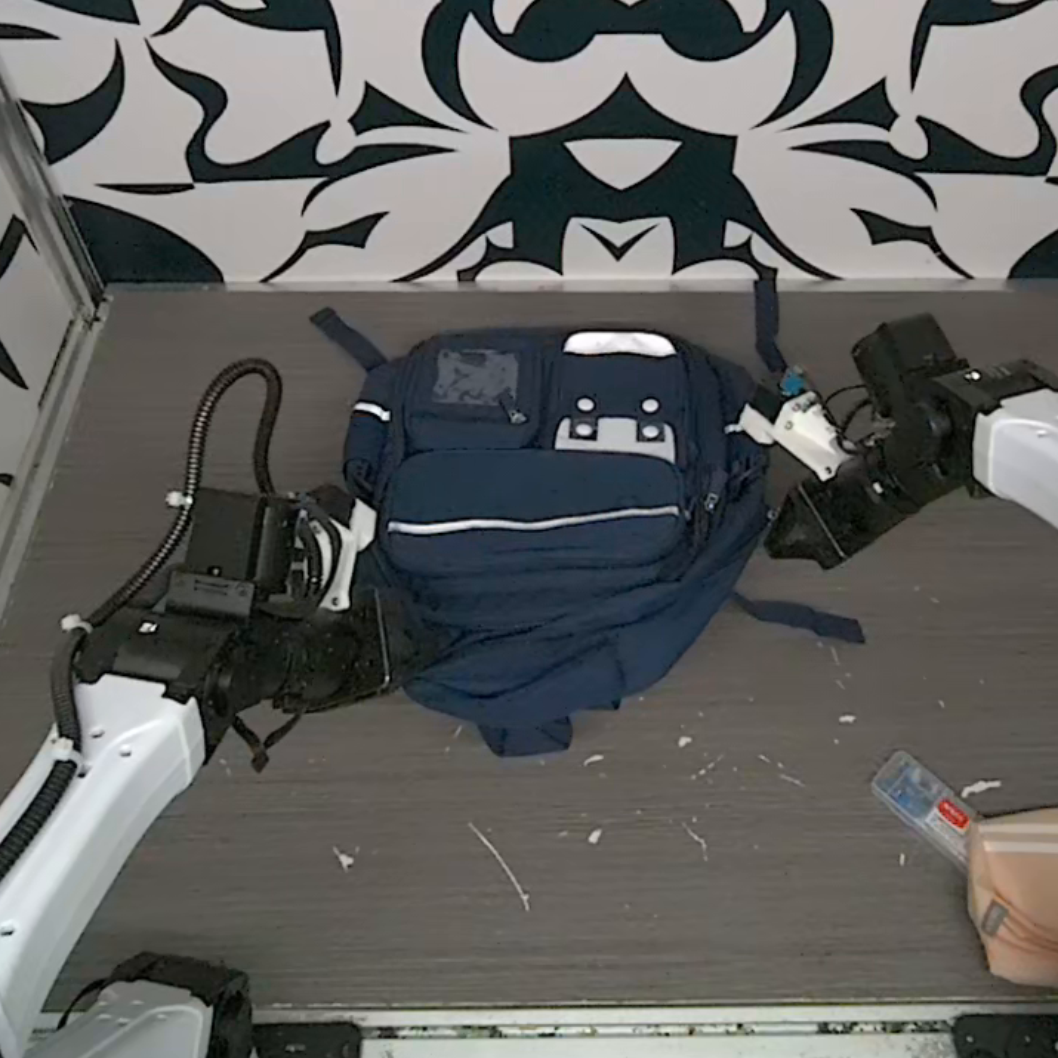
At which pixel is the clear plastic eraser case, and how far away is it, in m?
(894, 786), 0.875 m
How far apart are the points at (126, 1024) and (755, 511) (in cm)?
54.9
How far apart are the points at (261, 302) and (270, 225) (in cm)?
9.3
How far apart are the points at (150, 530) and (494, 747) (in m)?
0.315
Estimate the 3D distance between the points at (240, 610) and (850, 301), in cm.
82.6
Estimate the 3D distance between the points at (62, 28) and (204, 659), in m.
0.729
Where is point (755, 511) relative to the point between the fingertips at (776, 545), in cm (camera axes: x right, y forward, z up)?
-2.0, -2.1, 3.0
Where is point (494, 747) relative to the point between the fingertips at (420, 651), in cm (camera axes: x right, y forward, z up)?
5.4, 0.1, -7.1
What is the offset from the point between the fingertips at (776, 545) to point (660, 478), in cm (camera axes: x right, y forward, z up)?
-9.3, 3.1, 5.3
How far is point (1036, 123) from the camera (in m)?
1.140
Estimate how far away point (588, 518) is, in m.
0.888
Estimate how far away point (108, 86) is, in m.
1.093
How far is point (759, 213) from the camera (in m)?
1.229
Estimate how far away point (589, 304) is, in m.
1.238
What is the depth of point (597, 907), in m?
0.834
